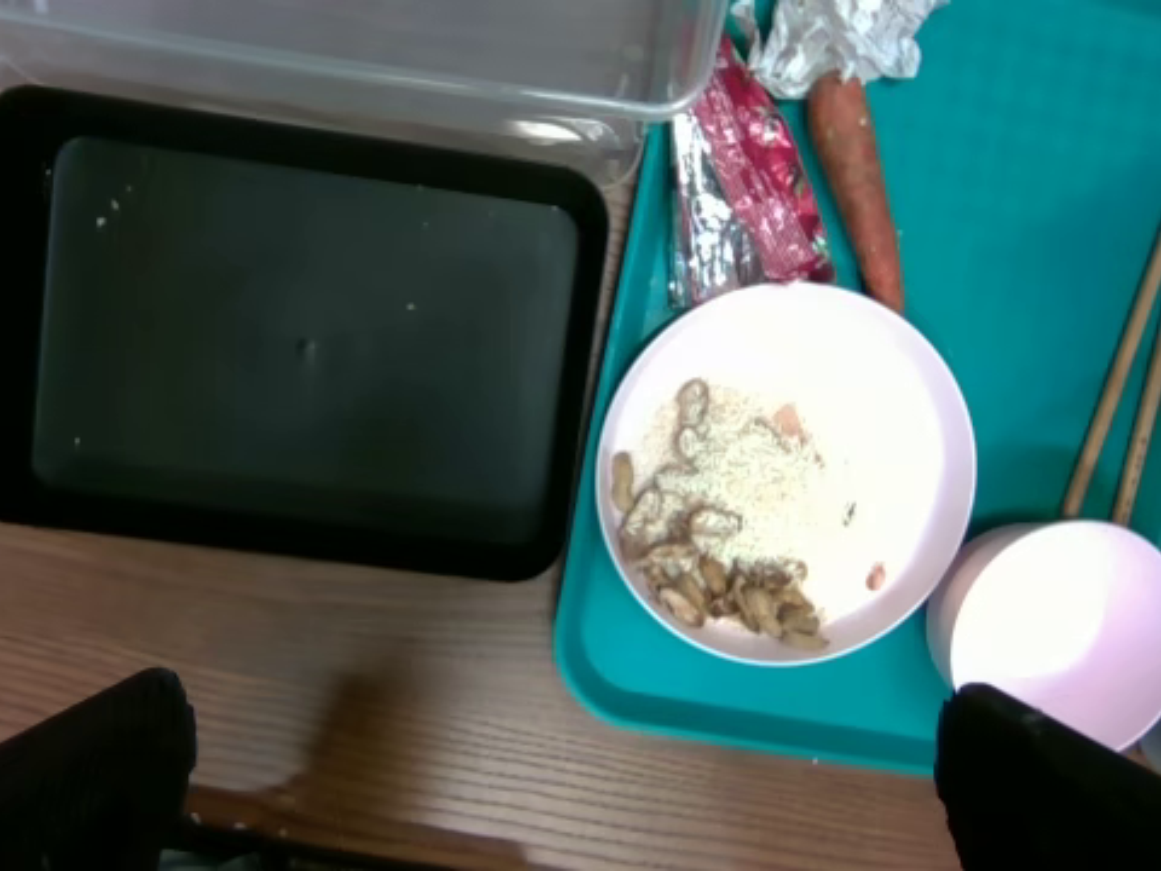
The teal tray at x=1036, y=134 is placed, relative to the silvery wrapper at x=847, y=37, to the right in this shot.
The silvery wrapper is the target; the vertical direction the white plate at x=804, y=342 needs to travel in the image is up.
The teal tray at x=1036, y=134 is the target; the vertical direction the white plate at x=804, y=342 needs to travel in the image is up.
